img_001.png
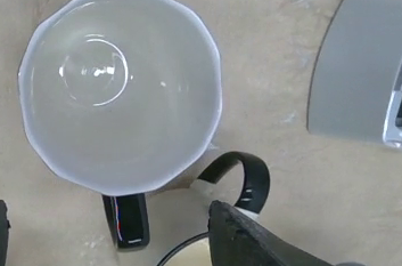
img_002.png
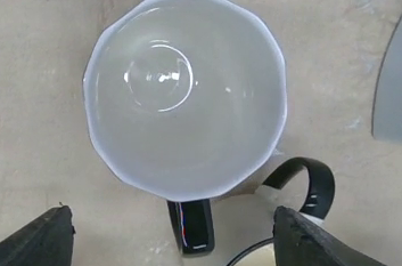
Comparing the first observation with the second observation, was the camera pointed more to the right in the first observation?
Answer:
yes
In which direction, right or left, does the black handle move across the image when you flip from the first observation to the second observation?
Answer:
right
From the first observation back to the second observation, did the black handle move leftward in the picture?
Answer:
no
